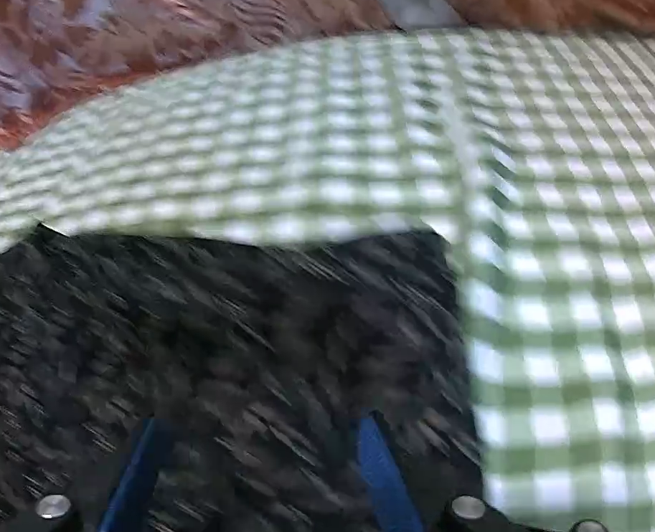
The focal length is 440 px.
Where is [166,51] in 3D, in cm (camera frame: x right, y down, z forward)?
(-18.7, -27.3, 47.8)

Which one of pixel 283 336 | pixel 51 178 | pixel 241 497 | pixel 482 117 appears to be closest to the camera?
pixel 241 497

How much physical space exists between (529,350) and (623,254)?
9.7 centimetres

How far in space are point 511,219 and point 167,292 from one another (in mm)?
195

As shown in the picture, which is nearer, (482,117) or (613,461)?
(613,461)

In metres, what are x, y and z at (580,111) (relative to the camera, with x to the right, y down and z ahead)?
(0.211, -0.130, 0.305)

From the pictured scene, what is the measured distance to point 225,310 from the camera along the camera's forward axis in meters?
0.202

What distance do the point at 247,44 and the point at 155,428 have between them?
0.485 metres

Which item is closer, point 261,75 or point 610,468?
point 610,468

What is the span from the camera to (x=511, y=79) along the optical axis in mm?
342

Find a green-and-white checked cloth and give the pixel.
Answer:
(652,335)

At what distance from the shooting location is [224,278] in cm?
21.3

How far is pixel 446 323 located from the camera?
17.9cm

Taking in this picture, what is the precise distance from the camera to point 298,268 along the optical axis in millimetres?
209

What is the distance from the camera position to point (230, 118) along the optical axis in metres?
0.357

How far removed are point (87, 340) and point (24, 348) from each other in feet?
0.150

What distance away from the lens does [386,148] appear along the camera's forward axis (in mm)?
297

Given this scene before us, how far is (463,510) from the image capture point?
72 mm
